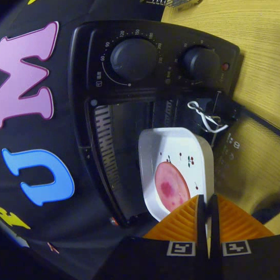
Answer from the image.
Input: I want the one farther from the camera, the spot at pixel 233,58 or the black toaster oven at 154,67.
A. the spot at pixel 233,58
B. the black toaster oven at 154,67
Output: A.
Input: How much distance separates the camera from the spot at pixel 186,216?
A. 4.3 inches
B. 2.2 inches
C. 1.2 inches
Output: A.
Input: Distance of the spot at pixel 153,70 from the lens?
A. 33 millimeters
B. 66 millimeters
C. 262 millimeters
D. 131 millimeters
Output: D.
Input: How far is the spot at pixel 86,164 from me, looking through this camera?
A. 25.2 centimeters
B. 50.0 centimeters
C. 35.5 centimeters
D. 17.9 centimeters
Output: D.
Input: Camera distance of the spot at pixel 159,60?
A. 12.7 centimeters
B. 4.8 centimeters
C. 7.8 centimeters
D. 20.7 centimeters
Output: A.
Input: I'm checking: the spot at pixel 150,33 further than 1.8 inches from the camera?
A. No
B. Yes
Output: B.
